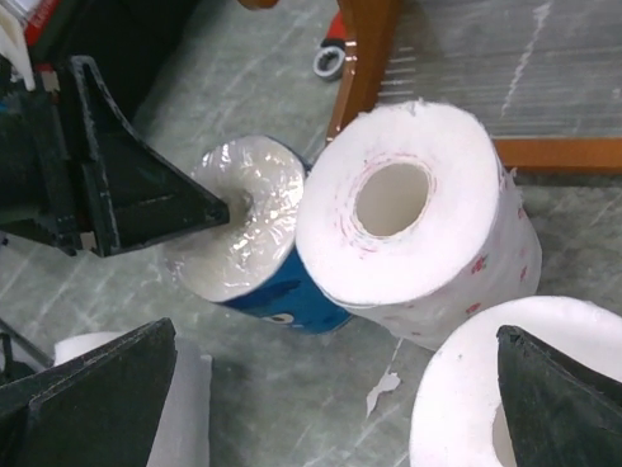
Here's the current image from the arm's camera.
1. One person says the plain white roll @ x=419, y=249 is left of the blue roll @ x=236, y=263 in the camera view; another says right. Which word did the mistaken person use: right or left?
left
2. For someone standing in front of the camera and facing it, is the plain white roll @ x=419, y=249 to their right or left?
left
